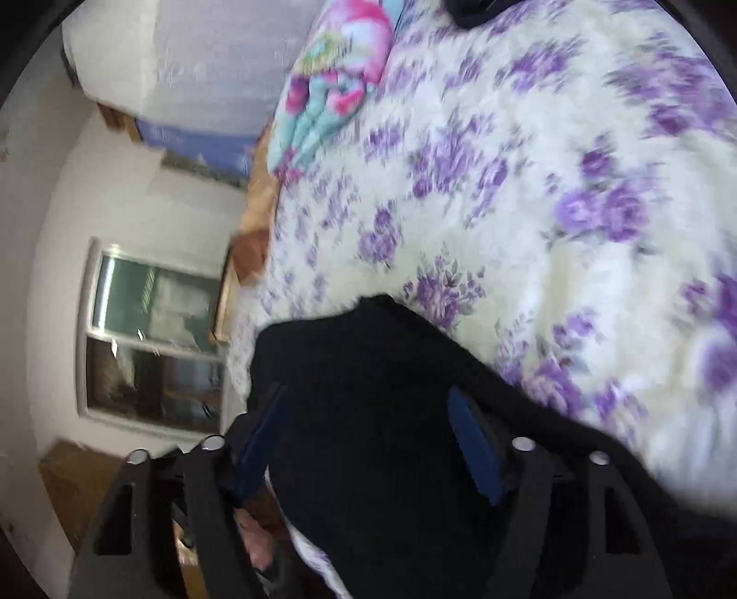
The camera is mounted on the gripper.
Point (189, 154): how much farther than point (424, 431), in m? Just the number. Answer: 1.12
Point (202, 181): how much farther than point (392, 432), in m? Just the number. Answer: 1.30
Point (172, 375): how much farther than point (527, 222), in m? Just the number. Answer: 1.46
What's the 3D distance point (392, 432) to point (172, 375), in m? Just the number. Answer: 2.00
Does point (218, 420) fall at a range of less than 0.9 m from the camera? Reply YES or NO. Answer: NO
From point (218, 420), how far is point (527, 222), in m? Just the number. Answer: 2.15
